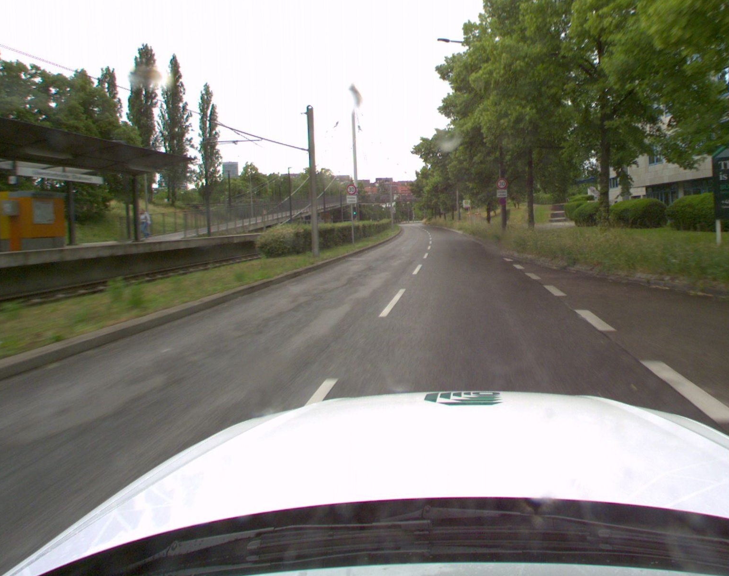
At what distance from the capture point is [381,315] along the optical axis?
7.91 m

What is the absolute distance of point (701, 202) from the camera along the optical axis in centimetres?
2144

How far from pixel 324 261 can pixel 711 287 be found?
12.4 m

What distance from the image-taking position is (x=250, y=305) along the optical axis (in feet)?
30.8

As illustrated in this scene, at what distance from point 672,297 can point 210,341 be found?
26.7 ft

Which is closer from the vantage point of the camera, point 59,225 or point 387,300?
point 387,300

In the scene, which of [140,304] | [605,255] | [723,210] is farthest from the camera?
[723,210]

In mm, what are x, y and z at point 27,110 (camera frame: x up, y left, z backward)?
(15880, 29128, -45845)

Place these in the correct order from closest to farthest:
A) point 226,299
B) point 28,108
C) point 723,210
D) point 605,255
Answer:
point 226,299 < point 605,255 < point 723,210 < point 28,108

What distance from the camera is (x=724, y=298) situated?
25.0 ft

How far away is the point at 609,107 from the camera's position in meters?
12.4

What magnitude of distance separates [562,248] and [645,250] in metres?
3.87

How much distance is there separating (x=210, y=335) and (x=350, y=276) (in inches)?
267

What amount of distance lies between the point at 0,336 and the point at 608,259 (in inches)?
485

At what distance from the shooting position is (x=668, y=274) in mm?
9743

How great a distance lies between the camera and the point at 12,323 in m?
8.31

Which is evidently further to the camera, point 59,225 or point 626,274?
point 59,225

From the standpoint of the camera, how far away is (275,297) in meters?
10.5

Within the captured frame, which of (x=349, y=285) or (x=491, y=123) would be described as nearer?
(x=349, y=285)

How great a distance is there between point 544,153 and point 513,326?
20.1m

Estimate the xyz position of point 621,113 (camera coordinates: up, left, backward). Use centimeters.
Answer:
(553, -838, -1321)

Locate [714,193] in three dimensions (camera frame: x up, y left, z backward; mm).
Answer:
(3537, -13982, -15849)

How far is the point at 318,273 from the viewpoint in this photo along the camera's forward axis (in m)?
14.7
